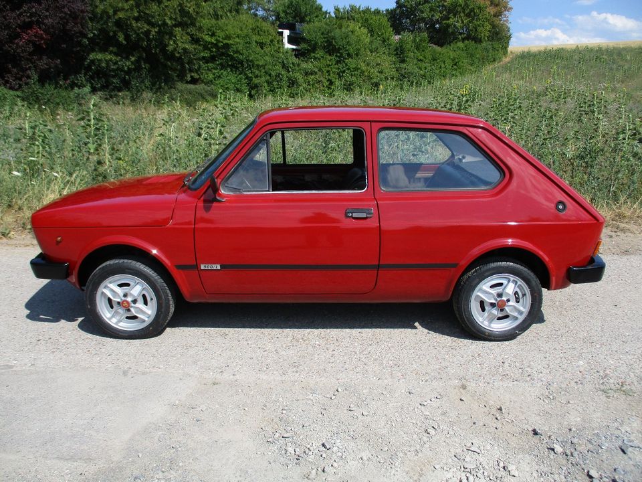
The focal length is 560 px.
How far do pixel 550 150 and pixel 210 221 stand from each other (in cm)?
660

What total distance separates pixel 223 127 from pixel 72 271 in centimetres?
602

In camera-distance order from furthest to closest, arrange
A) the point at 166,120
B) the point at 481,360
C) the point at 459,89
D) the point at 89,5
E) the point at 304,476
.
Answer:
the point at 89,5
the point at 459,89
the point at 166,120
the point at 481,360
the point at 304,476

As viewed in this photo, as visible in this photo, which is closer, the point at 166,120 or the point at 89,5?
the point at 166,120

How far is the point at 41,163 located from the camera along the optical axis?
861cm

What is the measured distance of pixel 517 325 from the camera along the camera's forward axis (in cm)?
452

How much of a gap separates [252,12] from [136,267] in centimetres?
6907

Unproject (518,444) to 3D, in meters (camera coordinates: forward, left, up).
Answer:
(3.24, -1.15, -1.18)

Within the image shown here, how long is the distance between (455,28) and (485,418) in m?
70.0

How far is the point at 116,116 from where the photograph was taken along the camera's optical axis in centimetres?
1297

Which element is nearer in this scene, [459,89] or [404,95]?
[404,95]

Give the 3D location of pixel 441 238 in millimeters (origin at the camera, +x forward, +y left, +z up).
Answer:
(4309, -930, 18)

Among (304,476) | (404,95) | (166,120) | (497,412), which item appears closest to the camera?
(304,476)

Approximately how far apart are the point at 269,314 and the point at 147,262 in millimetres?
1205

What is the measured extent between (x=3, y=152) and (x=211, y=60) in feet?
93.8

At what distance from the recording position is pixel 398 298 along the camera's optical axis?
178 inches

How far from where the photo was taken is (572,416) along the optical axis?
3516mm

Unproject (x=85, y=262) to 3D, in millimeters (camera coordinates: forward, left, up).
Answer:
(4637, 1955, -175)

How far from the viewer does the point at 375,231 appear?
14.0 feet

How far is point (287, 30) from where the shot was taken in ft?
156

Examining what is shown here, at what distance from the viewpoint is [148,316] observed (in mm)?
4547

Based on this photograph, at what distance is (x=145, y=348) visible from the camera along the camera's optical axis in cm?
445

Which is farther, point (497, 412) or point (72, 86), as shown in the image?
point (72, 86)
